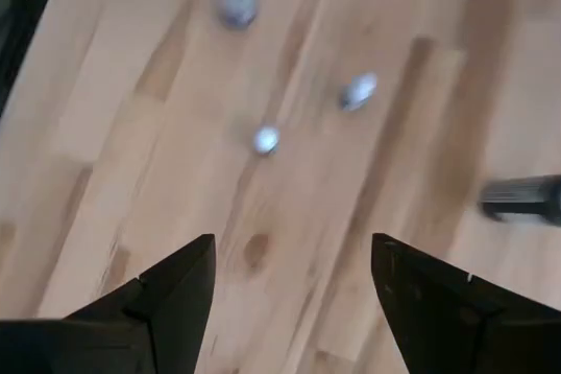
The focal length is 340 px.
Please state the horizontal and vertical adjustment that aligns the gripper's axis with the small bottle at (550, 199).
You'd move 16.9 cm to the right and 2.3 cm down.

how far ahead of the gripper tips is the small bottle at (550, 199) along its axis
Approx. 9.8 cm.

